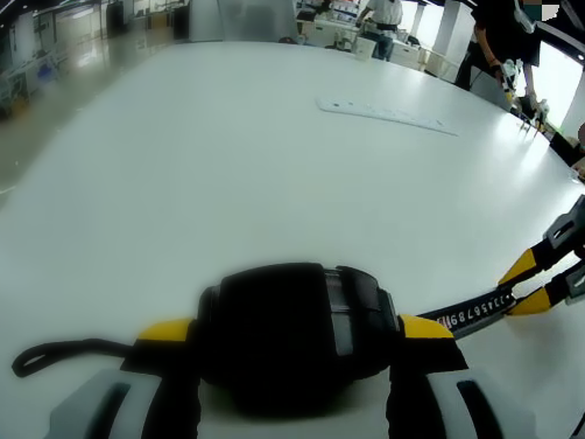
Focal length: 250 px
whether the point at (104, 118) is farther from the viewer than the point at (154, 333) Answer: yes
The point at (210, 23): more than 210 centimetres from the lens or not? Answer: yes
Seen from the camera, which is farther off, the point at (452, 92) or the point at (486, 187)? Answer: The point at (452, 92) lies farther out.
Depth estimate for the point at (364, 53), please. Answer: I'd estimate 67.6 centimetres.
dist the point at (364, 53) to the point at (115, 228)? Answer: 86.1 centimetres
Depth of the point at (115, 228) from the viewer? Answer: 17.4 centimetres from the camera.
